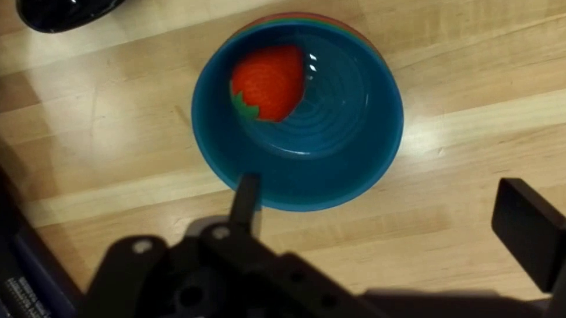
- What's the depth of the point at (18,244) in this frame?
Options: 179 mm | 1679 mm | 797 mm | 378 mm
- 378 mm
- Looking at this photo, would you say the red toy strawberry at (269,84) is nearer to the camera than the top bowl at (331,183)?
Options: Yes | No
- Yes
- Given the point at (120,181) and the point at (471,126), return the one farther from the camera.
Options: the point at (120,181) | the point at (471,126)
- the point at (120,181)
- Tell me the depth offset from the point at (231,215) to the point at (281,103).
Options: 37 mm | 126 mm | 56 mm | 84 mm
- 126 mm
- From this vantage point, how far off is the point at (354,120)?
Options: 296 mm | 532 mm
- 296 mm
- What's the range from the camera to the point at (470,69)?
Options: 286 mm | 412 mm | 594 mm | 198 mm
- 286 mm
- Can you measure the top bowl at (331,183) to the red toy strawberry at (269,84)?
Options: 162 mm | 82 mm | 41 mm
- 82 mm
